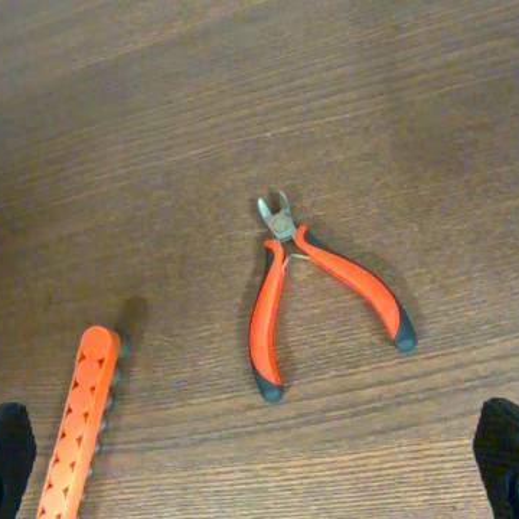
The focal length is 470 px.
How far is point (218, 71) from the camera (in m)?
0.307
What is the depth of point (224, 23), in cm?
31.7
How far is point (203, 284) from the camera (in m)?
0.268
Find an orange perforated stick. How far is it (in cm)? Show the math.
Position in the image: (101, 343)
Edge pixels: (62, 420), (98, 429)
Span in pixels = sqrt((98 - 62)**2 + (429 - 420)**2) = 37 px
Real span ~ 2.0 cm
Distance from the camera = focal length * real span / span in pixels = 470 * 2.0 / 37 = 25.4 cm
